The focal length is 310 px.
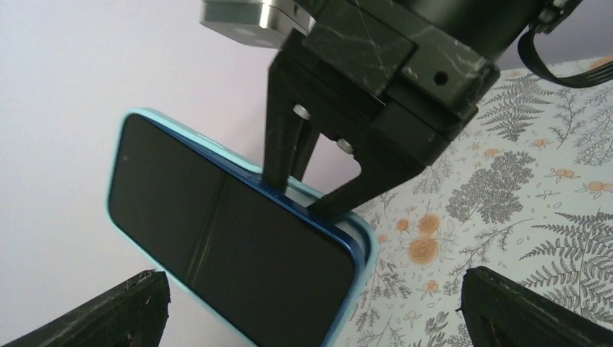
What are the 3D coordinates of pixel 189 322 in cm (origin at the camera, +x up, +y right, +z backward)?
(-20.0, -15.8, -41.6)

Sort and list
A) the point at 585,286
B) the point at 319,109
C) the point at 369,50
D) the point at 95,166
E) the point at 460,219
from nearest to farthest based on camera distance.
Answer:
the point at 369,50 < the point at 319,109 < the point at 585,286 < the point at 95,166 < the point at 460,219

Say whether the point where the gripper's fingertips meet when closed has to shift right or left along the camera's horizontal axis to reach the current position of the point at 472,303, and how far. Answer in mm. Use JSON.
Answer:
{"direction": "right", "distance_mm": 45}

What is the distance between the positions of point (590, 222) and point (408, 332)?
0.222 m

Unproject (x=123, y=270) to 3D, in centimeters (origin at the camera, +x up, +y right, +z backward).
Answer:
(-11.3, -21.5, -36.2)

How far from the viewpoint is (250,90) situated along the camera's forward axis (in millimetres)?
426

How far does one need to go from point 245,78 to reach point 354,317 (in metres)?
0.346

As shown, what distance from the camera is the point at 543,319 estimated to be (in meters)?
0.061

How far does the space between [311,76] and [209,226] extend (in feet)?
0.285

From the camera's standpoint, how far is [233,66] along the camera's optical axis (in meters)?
0.409

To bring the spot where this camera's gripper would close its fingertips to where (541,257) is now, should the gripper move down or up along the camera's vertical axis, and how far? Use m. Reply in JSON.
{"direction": "down", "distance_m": 0.054}

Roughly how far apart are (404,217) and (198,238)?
370 millimetres

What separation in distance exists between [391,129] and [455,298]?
0.332 meters

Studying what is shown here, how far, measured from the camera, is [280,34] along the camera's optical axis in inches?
5.58

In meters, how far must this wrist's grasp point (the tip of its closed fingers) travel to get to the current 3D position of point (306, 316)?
0.046

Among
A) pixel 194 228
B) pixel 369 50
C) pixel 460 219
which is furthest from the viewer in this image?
pixel 460 219

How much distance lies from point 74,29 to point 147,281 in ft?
1.124

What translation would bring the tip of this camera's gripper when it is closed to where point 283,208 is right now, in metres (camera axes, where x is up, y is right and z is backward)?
(0.020, -0.012, -0.036)

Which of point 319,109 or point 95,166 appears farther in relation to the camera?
point 95,166

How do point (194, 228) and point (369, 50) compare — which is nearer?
point (369, 50)

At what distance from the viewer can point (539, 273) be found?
12.36 inches

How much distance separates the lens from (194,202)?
0.152 metres

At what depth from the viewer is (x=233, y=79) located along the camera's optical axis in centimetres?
41.1

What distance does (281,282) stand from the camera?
136mm

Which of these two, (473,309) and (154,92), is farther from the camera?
(154,92)

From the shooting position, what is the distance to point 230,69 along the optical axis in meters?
0.406

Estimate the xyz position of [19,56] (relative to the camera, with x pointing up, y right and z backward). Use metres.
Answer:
(0.108, -0.269, -0.290)
